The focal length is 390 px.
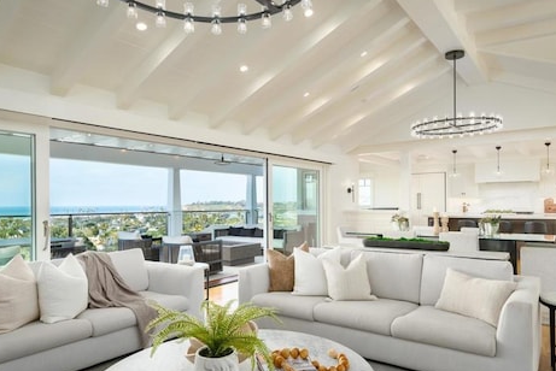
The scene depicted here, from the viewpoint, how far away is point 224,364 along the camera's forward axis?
1625mm

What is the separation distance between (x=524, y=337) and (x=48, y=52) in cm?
454

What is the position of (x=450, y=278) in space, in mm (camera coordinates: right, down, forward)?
(1381, 748, 2987)

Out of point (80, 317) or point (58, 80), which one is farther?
point (58, 80)

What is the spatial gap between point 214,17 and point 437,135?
4.51m

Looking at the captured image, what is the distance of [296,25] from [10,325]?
3.80 metres

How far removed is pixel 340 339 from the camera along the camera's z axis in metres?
3.11

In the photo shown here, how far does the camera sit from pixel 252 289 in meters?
3.80

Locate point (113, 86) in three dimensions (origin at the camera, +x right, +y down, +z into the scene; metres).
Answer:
(-1.82, -1.10, 4.56)

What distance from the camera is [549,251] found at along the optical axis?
4413mm

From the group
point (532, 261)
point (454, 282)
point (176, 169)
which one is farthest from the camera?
point (176, 169)

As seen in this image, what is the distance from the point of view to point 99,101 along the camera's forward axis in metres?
4.49

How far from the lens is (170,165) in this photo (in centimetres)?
939

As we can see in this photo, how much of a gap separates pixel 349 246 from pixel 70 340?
284 centimetres

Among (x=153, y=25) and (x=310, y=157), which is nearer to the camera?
(x=153, y=25)

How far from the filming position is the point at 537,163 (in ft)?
31.2

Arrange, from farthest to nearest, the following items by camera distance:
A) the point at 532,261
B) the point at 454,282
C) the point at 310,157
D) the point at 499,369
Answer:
the point at 310,157 > the point at 532,261 > the point at 454,282 > the point at 499,369

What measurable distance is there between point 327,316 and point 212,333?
1690 millimetres

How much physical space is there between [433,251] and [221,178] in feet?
26.9

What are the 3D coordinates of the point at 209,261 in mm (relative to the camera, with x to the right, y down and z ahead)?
(-1248, 1418, 7176)

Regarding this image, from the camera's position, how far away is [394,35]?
17.6ft

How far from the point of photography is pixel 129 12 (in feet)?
8.09
